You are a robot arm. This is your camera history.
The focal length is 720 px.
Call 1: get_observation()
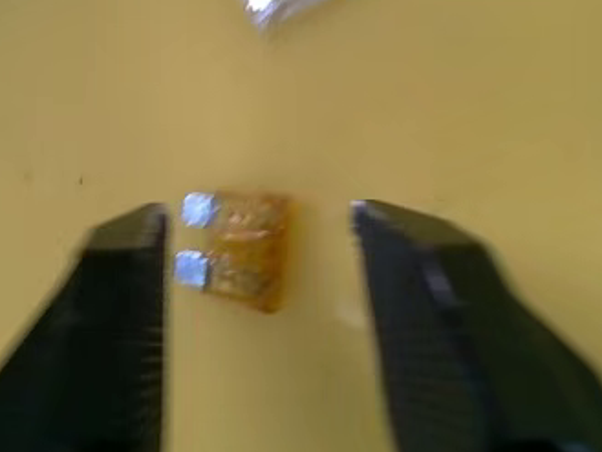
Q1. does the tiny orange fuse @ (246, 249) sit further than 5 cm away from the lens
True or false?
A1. true

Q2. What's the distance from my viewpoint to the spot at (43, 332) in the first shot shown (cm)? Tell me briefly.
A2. Roughly 7.2 cm.

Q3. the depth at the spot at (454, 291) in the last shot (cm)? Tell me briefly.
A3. I'd say 7.5 cm.

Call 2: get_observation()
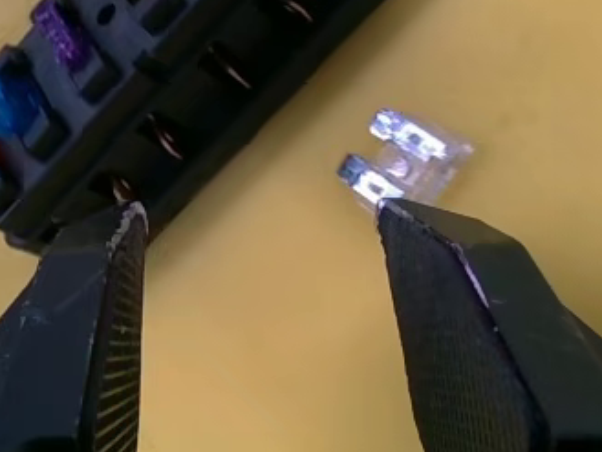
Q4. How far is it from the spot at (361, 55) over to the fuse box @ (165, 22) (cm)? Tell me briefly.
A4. Looks like 3.8 cm.

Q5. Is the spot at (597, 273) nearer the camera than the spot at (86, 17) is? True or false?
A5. true

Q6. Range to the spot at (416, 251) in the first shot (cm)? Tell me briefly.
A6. It's about 8.1 cm away.

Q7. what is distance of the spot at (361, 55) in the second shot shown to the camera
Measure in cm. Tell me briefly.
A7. Depth: 13.8 cm.

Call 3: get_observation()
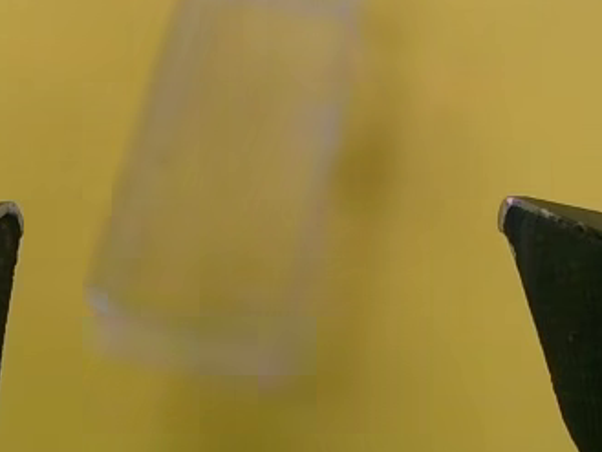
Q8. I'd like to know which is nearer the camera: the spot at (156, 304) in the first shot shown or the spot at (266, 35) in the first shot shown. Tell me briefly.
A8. The spot at (156, 304) in the first shot shown is nearer.

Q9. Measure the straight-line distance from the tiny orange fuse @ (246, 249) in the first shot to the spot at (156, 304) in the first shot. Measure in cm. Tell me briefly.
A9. 3.0 cm or so.

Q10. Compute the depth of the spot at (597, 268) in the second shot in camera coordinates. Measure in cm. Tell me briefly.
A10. The depth is 10.7 cm.

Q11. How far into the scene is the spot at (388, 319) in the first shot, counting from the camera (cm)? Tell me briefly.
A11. I'd estimate 9.0 cm.

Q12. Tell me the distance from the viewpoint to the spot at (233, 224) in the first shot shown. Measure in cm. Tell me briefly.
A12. Close to 11.2 cm.

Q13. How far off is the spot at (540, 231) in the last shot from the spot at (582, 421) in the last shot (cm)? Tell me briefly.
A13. Around 2.3 cm, point to point.

